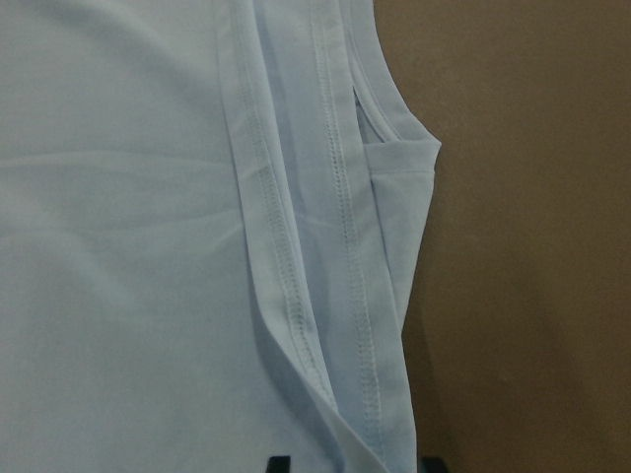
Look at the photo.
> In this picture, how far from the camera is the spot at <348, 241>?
Roughly 22.2 cm.
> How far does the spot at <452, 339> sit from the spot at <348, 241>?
6.5 cm
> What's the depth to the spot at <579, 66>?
Somewhere near 25.7 cm.
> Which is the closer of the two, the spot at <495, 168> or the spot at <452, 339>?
The closer one is the spot at <452, 339>.
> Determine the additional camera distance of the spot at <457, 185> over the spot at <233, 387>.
My estimate is 3.3 cm.
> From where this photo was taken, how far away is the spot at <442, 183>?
About 23.4 cm.
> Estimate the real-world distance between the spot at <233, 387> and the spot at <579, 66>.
Straight line: 25.3 cm.
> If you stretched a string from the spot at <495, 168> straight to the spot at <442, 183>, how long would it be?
Roughly 2.9 cm.
